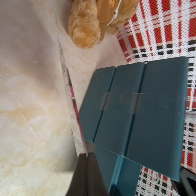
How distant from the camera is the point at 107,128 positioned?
249 mm

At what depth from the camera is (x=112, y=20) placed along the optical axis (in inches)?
12.61

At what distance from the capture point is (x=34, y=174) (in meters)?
0.216

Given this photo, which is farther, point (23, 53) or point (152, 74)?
point (152, 74)

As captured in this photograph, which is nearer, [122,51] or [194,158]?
[122,51]

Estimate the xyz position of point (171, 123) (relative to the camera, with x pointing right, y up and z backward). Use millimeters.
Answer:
(120, -39, -199)

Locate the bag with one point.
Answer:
(72, 101)

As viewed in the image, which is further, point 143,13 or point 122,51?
point 122,51

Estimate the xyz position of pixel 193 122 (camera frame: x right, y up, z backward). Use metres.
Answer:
(0.595, -0.144, -0.773)

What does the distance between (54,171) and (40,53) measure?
255 millimetres

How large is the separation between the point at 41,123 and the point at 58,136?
0.057 m

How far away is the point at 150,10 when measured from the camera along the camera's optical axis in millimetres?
402

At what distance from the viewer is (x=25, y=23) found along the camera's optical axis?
0.184 m

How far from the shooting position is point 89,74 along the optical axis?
13.43 inches

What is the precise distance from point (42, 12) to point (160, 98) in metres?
0.282

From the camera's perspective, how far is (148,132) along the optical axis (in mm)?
209

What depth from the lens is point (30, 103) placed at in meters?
0.199

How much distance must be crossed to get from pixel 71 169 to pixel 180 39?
22.28 inches
